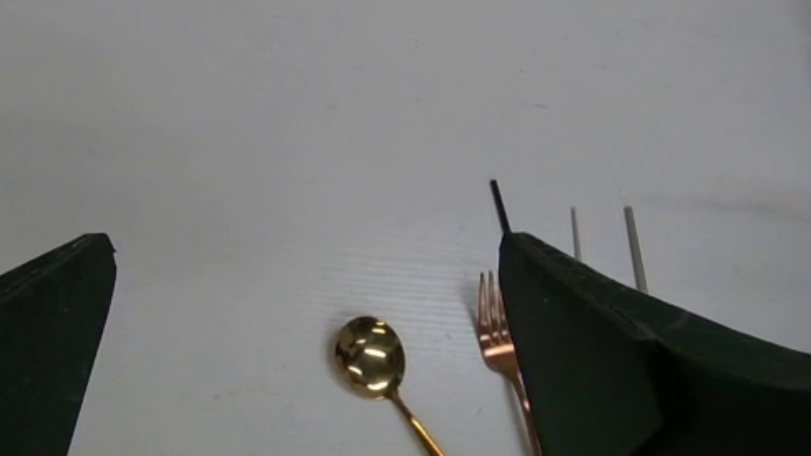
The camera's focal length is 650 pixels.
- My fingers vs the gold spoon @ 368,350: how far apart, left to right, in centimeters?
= right by 2.8
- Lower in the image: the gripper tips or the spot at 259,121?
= the gripper tips
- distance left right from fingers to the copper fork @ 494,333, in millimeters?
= right by 106
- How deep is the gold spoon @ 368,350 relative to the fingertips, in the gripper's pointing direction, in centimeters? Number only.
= 6.6
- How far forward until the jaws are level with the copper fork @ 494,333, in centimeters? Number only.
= 8.9
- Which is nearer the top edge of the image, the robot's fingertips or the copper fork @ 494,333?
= the robot's fingertips
